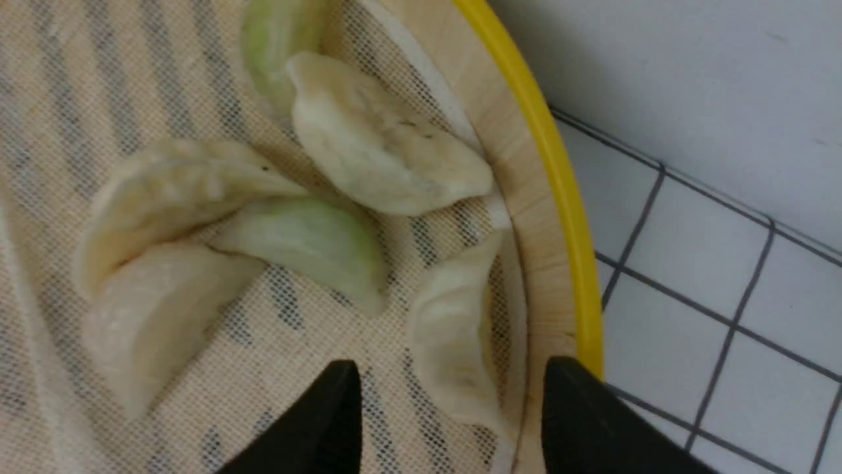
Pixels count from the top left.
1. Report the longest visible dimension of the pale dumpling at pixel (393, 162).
Estimated 49 mm.
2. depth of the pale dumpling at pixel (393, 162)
Close to 153 mm.
